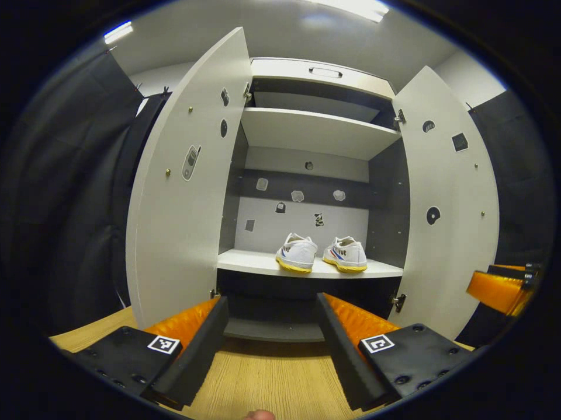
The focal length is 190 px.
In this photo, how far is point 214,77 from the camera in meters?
0.21

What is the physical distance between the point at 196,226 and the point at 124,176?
2.812ft

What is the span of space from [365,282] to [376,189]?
1.277 ft

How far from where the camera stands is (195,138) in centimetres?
21.8

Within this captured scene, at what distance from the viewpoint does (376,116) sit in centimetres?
57.3

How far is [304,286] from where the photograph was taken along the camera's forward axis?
0.61 meters

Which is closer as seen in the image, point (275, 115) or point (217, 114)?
point (217, 114)

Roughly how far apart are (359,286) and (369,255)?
14.2 centimetres

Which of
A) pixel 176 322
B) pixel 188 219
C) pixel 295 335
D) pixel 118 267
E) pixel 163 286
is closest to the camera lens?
pixel 176 322

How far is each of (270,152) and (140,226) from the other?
621 millimetres

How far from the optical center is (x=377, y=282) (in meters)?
0.50

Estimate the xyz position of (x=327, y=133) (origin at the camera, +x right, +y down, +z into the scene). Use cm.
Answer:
(15.3, -28.0, 54.1)

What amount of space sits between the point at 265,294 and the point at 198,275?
403 mm

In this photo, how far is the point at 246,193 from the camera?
678 millimetres

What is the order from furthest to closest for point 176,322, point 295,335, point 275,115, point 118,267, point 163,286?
point 118,267, point 275,115, point 295,335, point 163,286, point 176,322

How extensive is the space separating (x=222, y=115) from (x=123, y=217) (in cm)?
85.1

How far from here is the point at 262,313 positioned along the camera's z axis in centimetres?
46.2

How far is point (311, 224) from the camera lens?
68.2 cm

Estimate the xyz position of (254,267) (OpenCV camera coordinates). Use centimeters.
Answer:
(-5.5, 14.0, 38.1)

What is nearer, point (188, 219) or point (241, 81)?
point (188, 219)

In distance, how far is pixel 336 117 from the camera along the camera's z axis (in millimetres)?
457

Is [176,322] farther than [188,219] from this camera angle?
No

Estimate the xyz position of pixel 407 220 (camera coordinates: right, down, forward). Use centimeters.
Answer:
(34.9, 2.9, 42.6)
